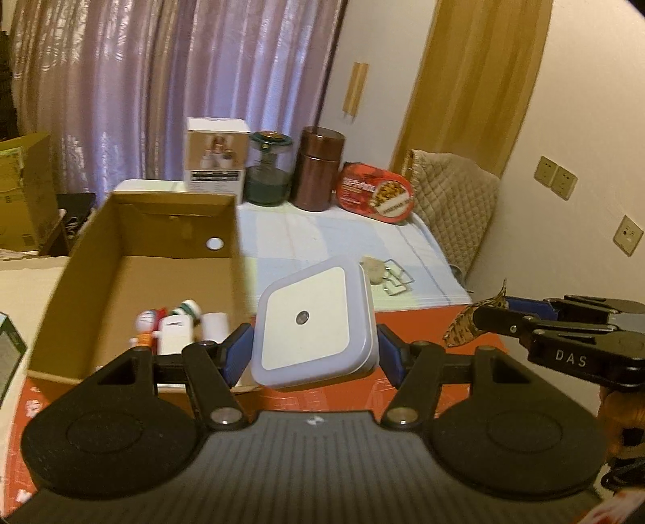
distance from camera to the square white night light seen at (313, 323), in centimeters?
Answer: Roughly 13.1 cm from the viewpoint.
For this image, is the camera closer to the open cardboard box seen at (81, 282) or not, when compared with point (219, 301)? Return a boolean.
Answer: true
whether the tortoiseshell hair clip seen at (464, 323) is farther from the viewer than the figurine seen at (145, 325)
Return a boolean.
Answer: false
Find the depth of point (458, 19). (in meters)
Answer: About 0.584 m from the camera.
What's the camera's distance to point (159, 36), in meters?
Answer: Point (159, 36) sits about 0.978 m away.
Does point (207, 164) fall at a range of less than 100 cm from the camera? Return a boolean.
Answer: true
